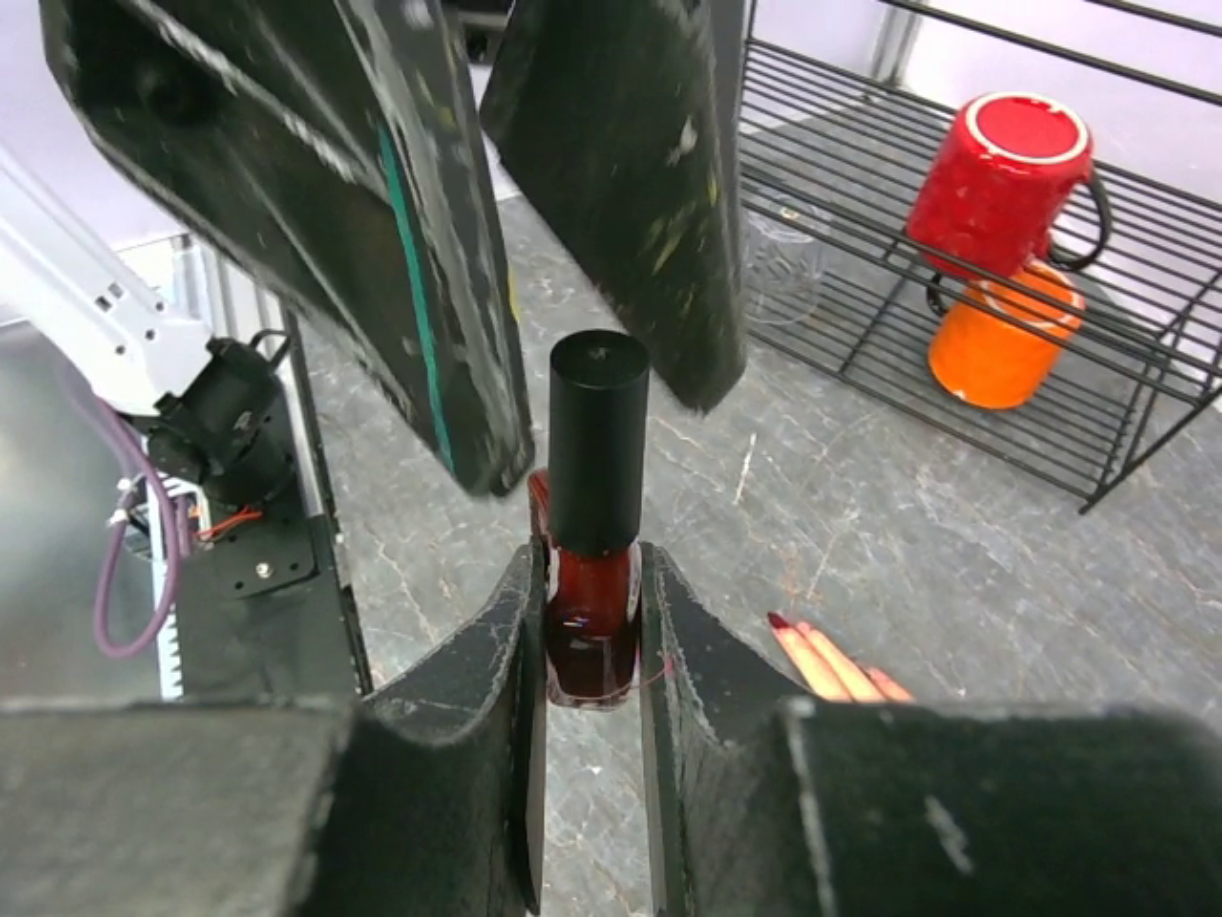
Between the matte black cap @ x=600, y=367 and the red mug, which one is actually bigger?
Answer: The red mug.
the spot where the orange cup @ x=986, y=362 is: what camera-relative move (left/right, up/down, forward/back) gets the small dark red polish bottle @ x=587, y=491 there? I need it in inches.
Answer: 11.6 in to the right, then 3.1 in up, then 18.0 in forward.
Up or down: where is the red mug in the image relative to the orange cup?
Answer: Up.
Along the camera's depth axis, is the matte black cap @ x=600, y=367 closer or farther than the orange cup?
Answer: Closer.
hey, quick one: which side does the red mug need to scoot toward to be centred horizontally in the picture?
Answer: Left.
